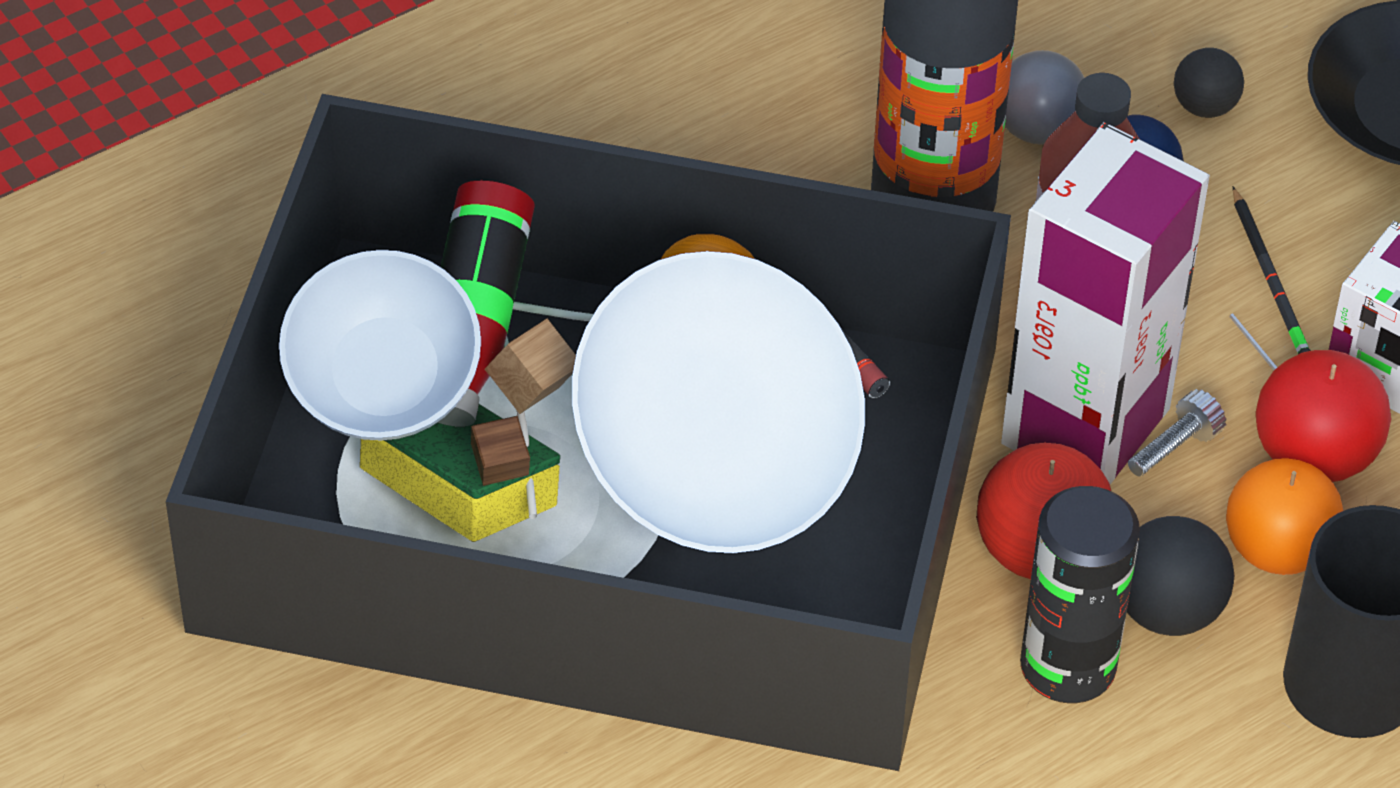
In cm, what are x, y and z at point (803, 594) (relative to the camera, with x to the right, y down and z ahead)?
(5.7, 11.1, 224.3)

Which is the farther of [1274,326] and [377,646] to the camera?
[1274,326]

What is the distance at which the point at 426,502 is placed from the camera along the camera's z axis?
2.226m

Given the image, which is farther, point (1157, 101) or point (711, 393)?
point (1157, 101)

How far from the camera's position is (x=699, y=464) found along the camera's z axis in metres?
2.221

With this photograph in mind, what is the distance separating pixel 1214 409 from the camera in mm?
2299

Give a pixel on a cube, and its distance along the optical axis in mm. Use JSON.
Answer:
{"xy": [532, 366], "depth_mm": 2210}

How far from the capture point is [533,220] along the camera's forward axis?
234.9 centimetres

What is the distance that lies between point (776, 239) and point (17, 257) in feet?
1.489

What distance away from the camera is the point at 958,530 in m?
2.276

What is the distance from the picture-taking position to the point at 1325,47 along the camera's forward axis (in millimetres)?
2484

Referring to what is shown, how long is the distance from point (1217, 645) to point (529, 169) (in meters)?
0.474

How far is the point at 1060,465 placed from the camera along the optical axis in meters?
2.217

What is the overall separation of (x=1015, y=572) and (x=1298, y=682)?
0.166 metres

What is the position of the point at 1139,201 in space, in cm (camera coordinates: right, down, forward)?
(23.5, -10.3, 215.9)

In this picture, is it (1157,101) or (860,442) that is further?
(1157,101)

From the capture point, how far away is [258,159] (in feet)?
8.012

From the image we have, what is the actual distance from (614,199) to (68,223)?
339 millimetres
